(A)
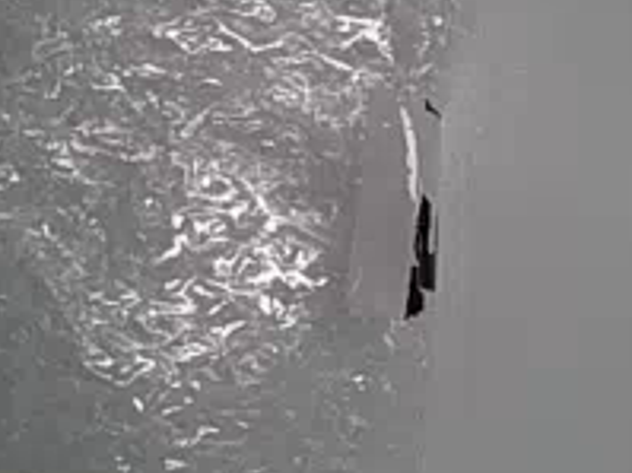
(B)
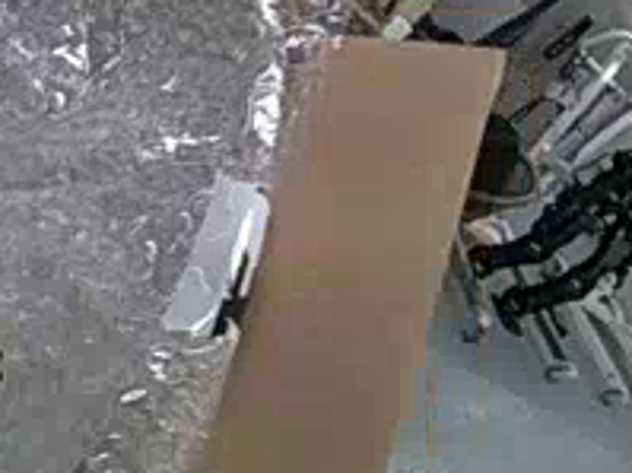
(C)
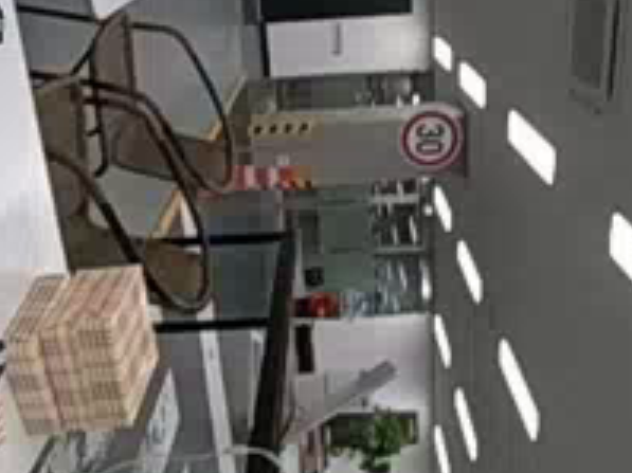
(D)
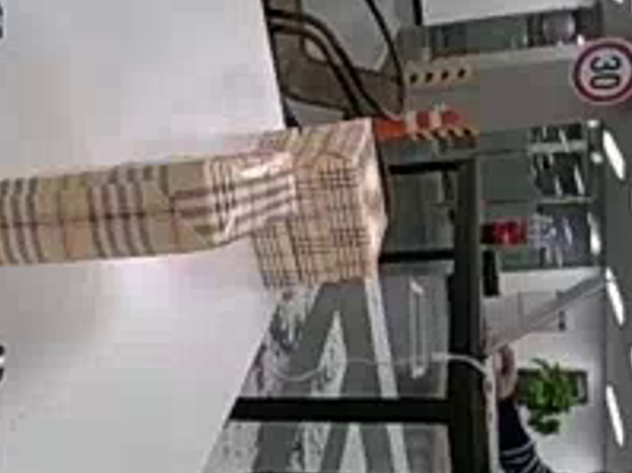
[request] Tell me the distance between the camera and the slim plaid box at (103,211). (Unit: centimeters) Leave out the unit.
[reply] 23.3
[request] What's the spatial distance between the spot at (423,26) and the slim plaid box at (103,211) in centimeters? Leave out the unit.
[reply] 785.1
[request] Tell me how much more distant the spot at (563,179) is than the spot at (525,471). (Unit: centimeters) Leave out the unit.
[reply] 690.7
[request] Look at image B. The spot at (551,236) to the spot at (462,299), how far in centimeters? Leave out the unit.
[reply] 47.3
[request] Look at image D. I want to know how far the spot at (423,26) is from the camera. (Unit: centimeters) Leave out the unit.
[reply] 761.6
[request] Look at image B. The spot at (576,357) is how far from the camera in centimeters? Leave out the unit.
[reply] 365.9
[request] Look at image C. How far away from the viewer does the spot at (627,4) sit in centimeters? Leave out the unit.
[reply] 355.4
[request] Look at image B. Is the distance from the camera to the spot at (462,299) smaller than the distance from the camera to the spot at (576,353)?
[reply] yes
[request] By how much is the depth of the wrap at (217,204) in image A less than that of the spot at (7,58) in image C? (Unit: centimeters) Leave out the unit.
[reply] 41.8
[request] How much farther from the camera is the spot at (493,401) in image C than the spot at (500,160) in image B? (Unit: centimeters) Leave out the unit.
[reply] 481.1
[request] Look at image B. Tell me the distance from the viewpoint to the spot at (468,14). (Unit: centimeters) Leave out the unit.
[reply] 539.8
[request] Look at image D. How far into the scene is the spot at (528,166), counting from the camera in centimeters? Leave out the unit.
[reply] 843.3
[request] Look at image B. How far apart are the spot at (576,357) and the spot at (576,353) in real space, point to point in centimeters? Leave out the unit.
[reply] 2.1
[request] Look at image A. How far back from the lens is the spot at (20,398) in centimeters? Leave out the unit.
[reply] 15.5
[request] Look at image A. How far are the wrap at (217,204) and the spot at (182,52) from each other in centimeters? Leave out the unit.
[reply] 3.8
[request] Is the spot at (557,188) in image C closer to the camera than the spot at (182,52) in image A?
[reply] no
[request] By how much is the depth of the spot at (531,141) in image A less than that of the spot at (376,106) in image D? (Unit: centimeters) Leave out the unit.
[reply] 172.6
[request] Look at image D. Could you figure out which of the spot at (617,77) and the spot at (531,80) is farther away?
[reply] spot at (531,80)
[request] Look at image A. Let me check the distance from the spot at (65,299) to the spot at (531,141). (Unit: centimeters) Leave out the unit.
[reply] 14.4
